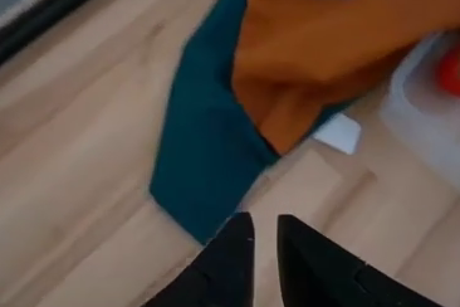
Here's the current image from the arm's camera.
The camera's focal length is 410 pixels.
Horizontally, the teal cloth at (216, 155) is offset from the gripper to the left.
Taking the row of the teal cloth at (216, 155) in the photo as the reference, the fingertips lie below it.
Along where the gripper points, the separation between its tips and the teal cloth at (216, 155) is 24.0 centimetres.
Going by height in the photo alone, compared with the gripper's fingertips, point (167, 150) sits higher.
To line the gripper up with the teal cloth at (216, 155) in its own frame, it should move 2.2 centimetres left and 5.7 centimetres down.
